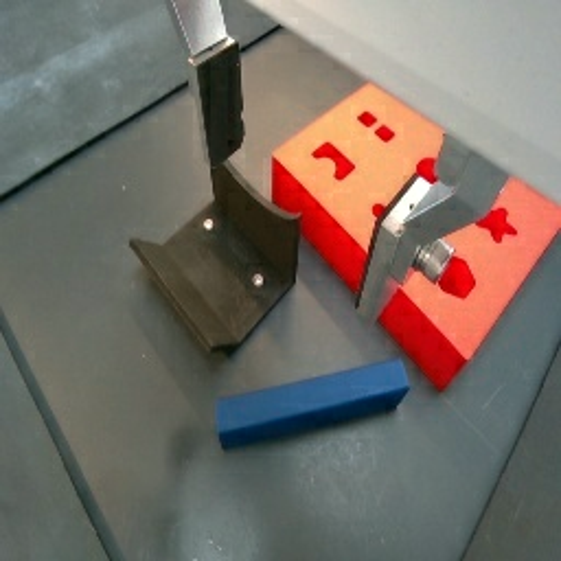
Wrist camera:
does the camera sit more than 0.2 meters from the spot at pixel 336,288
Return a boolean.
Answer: true
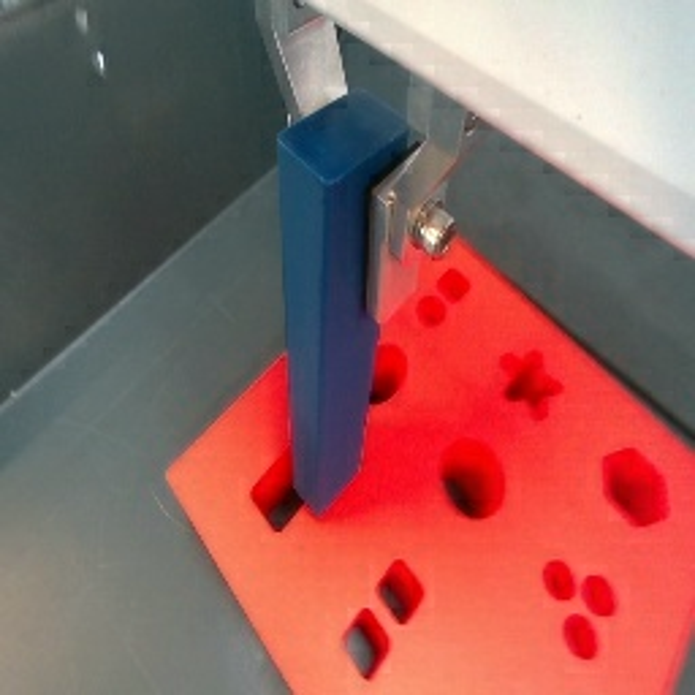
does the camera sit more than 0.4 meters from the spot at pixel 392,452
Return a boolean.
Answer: false
